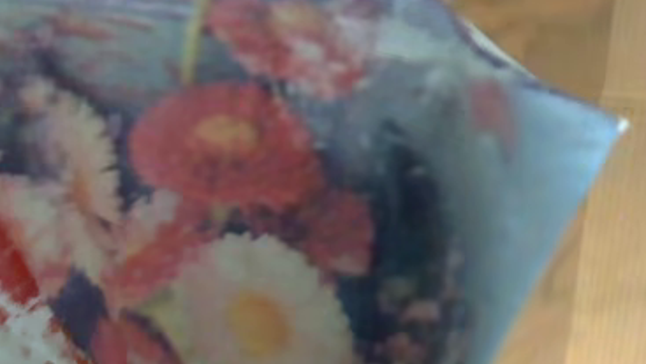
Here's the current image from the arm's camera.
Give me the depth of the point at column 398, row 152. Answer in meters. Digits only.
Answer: 0.065
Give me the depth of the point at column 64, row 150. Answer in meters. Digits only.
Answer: 0.069
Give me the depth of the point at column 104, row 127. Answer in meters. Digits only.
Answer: 0.067
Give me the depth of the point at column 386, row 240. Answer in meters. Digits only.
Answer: 0.064
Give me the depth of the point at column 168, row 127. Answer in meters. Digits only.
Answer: 0.066
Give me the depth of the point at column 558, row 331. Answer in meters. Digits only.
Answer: 0.554
